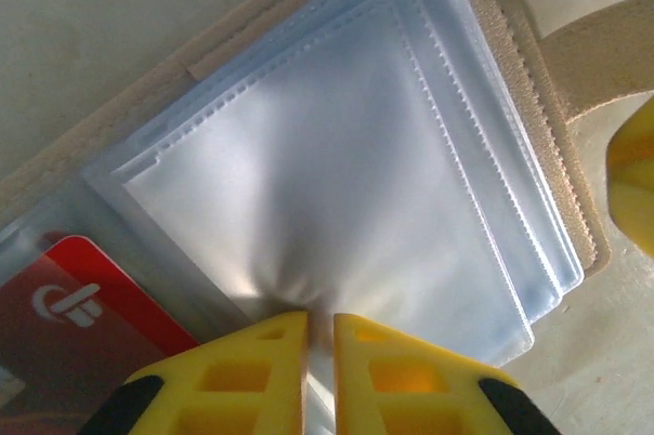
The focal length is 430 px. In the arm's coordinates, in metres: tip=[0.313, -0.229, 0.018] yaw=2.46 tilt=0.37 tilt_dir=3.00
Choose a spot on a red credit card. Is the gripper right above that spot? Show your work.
Red credit card: at (69, 327)
Going straight down, the gripper lands at: (320, 334)
Gap right in the picture ≈ -0.048 m
Gap up in the picture ≈ 0.011 m
Picture right, in the arm's axes = (cos(yaw), sin(yaw)) = (cos(2.46), sin(2.46)) = (-0.777, 0.630)
Picture up, in the arm's axes = (-sin(yaw), cos(yaw)) = (-0.630, -0.777)
Move = gap right × picture right + gap up × picture up = -0.048 × (-0.777, 0.630) + 0.011 × (-0.630, -0.777) = (0.030, -0.039) m
Goal = tip + move = (0.313, -0.229) + (0.030, -0.039) = (0.343, -0.268) m
Length of the move = √(0.030² + (-0.039)²) = 0.049 m
Lined up (within 0.02 m)? 0.049 ≥ 0.02, so no
